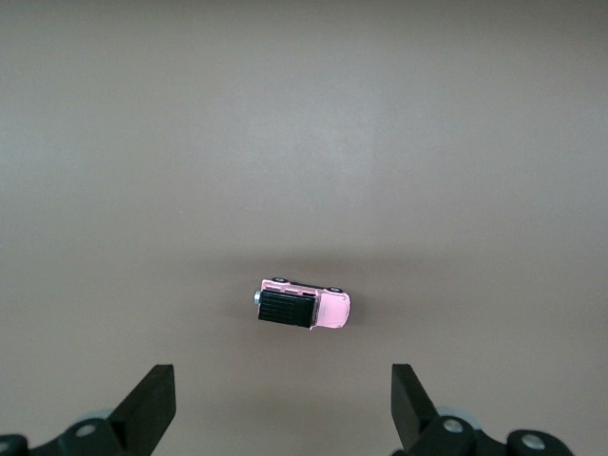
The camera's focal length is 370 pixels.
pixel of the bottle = no bottle visible
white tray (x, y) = white tray not visible
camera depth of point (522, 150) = 50 cm
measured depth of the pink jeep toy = 48 cm
